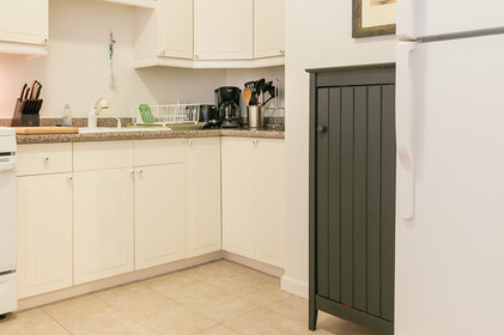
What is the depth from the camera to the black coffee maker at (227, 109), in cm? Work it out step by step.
Opposite edges: (228, 86), (229, 128)
Real span parallel to the image plane ≈ 33.6 cm
Span in the image = √((229 - 228)² + (128 - 86)²) = 42 px
Focal length ≈ 480 px
Depth = focal length · real span / span in the image = 480 · 33.6 / 42 = 384.0 cm
